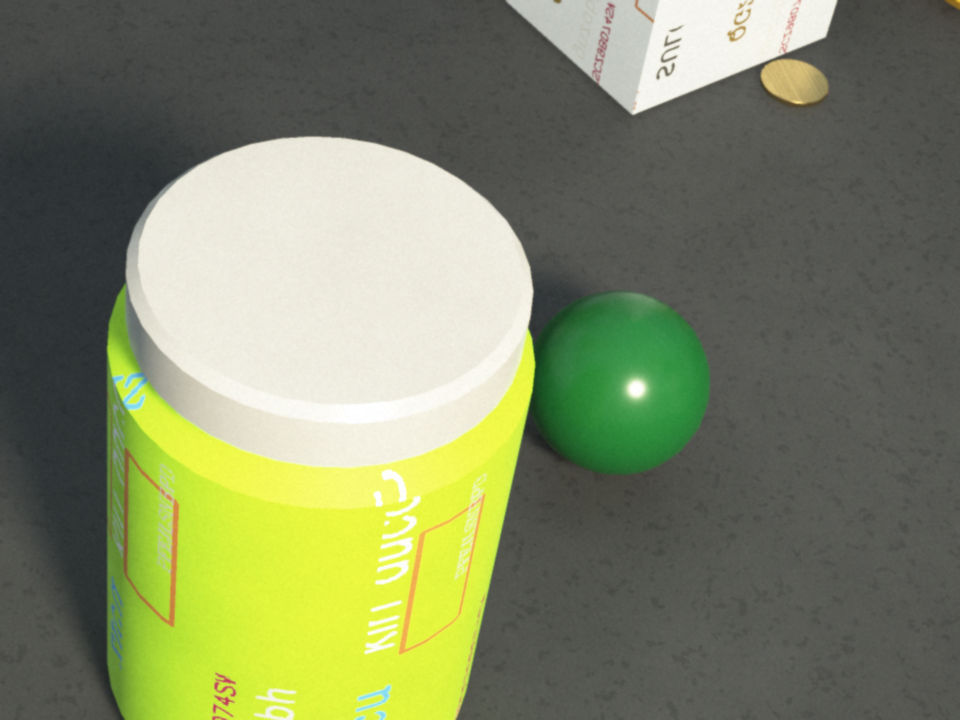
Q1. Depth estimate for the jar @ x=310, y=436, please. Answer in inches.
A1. approximately 13.0 in

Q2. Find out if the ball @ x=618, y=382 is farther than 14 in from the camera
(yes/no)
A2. yes

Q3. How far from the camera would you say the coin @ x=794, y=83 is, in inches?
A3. approximately 23.5 in

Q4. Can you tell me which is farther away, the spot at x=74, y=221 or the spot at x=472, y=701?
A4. the spot at x=74, y=221

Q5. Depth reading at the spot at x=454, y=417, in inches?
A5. approximately 13.3 in

